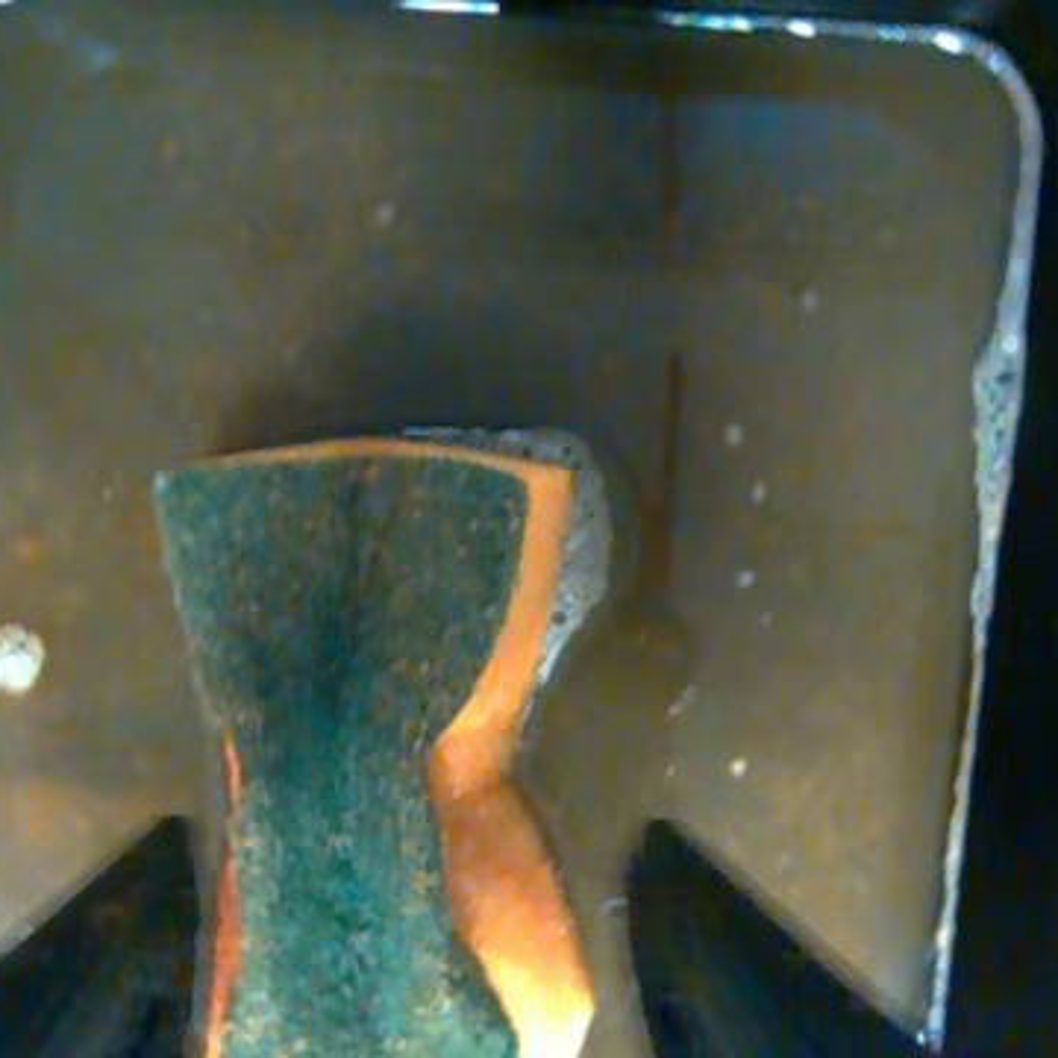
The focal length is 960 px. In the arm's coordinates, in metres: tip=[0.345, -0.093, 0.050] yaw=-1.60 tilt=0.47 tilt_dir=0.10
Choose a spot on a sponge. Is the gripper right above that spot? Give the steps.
Sponge: at (345, 648)
Going straight down, the gripper lands at: (409, 843)
Offset right in the picture ≈ -0.008 m
Offset up in the picture ≈ 0.021 m
Picture right, in the arm's axes = (cos(yaw), sin(yaw)) = (cos(-1.60), sin(-1.60)) = (-0.029, -1.000)
Picture up, in the arm's axes = (-sin(yaw), cos(yaw)) = (1.000, -0.029)
Move = offset right × picture right + offset up × picture up = -0.008 × (-0.029, -1.000) + 0.021 × (1.000, -0.029) = (0.021, 0.007) m
Goal = tip + move = (0.345, -0.093) + (0.021, 0.007) = (0.366, -0.086) m
Length of the move = √(0.021² + 0.007²) = 0.022 m
Lined up (within 0.02 m)? 0.022 ≥ 0.02, so no
